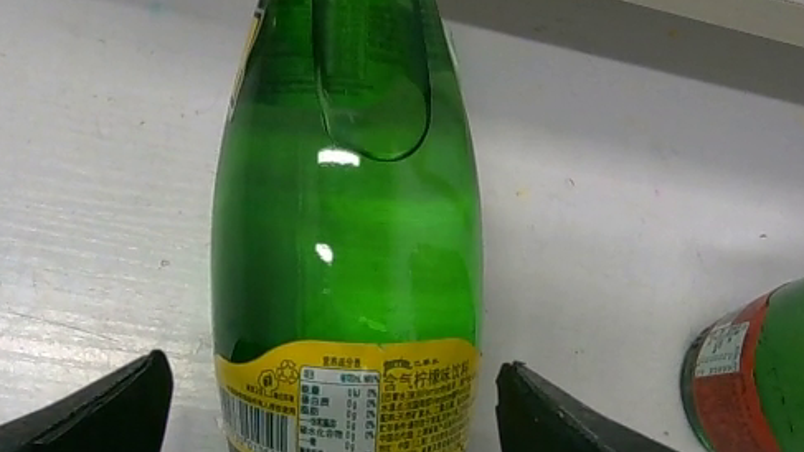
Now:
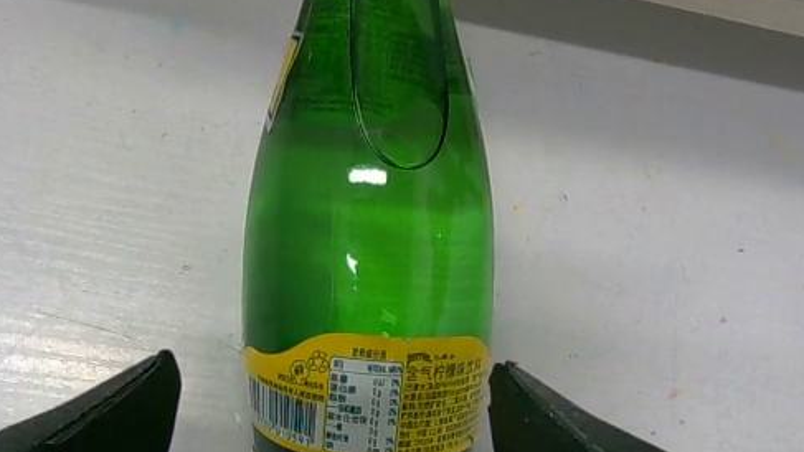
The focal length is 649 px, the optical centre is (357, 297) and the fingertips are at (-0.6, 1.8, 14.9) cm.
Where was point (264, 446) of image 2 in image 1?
out of view
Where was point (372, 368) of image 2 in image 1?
[345, 378]
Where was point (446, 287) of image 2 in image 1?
[427, 288]
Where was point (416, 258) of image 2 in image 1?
[395, 257]
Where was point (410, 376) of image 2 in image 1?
[388, 386]
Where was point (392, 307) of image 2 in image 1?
[367, 311]
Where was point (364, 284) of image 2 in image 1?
[336, 286]
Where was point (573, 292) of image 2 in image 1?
[580, 285]
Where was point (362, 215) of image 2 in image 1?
[334, 211]
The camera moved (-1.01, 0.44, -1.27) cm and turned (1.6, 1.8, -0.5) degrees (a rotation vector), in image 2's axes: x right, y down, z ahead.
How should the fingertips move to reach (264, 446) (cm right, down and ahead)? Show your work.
Match in image 1: out of view, so can't triangulate
Depth: about 16.4 cm
Right of the camera = (x - centre x) * depth / focal length = (264 - 357) * 16.4 / 649 = -2.4 cm
Down from the camera = (y - centre y) * depth / focal length = (446 - 297) * 16.4 / 649 = 3.8 cm
From the fingertips = (right, down, depth) - fingertips = (-2.4, 3.8, 16.4) - (-0.6, 1.8, 14.9) = (-1.8, 2.0, 1.5) cm
Is that point where the fingertips would close? no
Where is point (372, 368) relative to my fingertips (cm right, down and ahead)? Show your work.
Match in image 1: (345, 378)
Lens distortion: small
Corrected for the turn = (345, 378) rotated by (-1.6, -1.8, 0.5) degrees = (324, 396)
Parallax in x = 324 - 372 = -48 px
Pixels from centre = 324 - 357 = -33 px
Depth = (focal length * move right - pixels from centre * move ahead) / parallax = (649 * (-1.01) - (-33) * (-1.27)) / (-48) = (-655.49 - 41.91) / (-48) = -697.4 / (-48) = 14.5 cm
Right of the camera = (x - centre x) * depth / focal length = (372 - 357) * 14.5 / 649 = 0.3 cm
Down from the camera = (y - centre y) * depth / focal length = (368 - 297) * 14.5 / 649 = 1.6 cm
From the fingertips = (right, down, depth) - fingertips = (0.3, 1.6, 14.5) - (-0.6, 1.8, 14.9) = (0.9, -0.2, -0.4) cm
Is that point where the fingertips would close? yes
